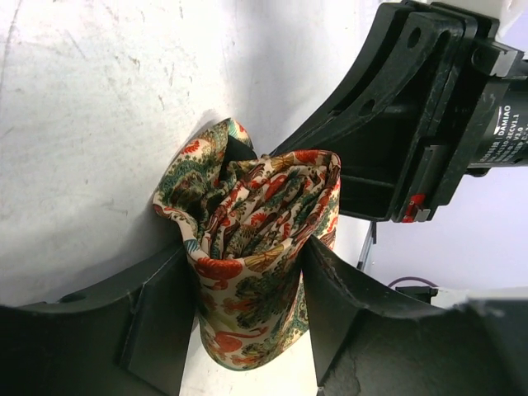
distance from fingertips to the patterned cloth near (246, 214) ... 1.4cm
